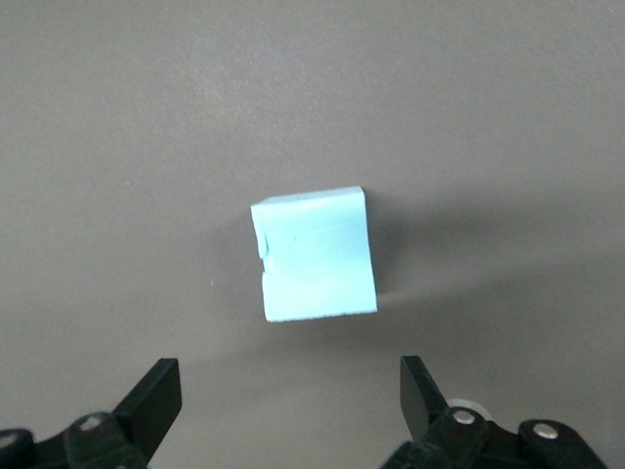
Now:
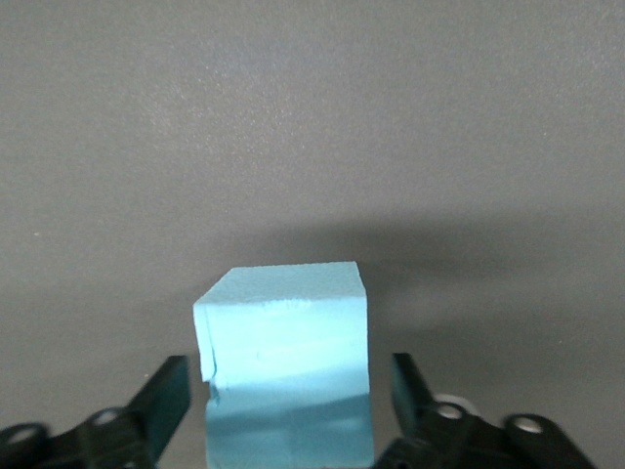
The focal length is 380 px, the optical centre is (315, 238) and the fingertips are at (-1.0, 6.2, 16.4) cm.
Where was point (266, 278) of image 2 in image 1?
[296, 196]
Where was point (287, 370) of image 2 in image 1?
[316, 246]
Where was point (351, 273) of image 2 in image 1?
[356, 189]
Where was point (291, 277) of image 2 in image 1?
[314, 195]
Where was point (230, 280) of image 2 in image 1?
[272, 199]
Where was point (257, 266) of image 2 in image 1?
[289, 194]
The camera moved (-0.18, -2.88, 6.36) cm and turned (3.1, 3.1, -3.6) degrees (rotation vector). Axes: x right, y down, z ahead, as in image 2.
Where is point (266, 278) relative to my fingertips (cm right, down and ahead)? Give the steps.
Match in image 1: (296, 196)
Lens distortion: small
With the camera's turn undone = (296, 196) rotated by (-3.1, -3.1, 3.6) degrees = (277, 215)
Disparity in y = 215 - 278 = -63 px
Pixels from centre = 215 - 238 = -23 px
Depth = (focal length × move down - pixels from centre × move ahead) / disparity = (380 × (-2.88) - (-23) × 6.36) / (-63) = (-1094.4 - (-146.28)) / (-63) = -948.12 / (-63) = 15.0 cm
Right of the camera = (x - centre x) × depth / focal length = (266 - 315) × 15.0 / 380 = -1.9 cm
Down from the camera = (y - centre y) × depth / focal length = (278 - 238) × 15.0 / 380 = 1.6 cm
From the fingertips = (right, down, depth) - fingertips = (-1.9, 1.6, 15.0) - (-1.0, 6.2, 16.4) = (-0.9, -4.6, -1.4) cm
Between the fingers? no
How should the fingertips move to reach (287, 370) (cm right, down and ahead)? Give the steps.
Match in image 1: (316, 246)
Lens distortion: small
With the camera's turn undone = (316, 246) rotated by (-3.1, -3.1, 3.6) degrees = (294, 266)
Disparity in y = 266 - 370 = -104 px
Pixels from centre = 266 - 238 = 28 px
Depth = (focal length × move down - pixels from centre × move ahead) / disparity = (380 × (-2.88) - 28 × 6.36) / (-104) = (-1094.4 - 178.08) / (-104) = -1272.48 / (-104) = 12.2 cm
Right of the camera = (x - centre x) × depth / focal length = (287 - 315) × 12.2 / 380 = -0.9 cm
Down from the camera = (y - centre y) × depth / focal length = (370 - 238) × 12.2 / 380 = 4.2 cm
From the fingertips = (right, down, depth) - fingertips = (-0.9, 4.2, 12.2) - (-1.0, 6.2, 16.4) = (0.1, -2.0, -4.2) cm
Between the fingers? no
